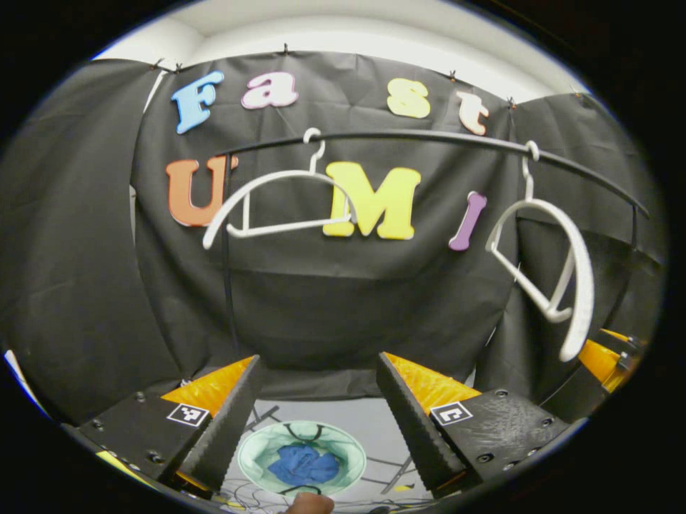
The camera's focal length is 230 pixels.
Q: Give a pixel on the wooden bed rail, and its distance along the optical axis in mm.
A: I can't tell, because I don't see any wooden bed rail.
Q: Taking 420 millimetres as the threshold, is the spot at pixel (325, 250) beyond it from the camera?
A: yes
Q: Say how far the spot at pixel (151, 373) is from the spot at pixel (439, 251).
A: 1390 millimetres
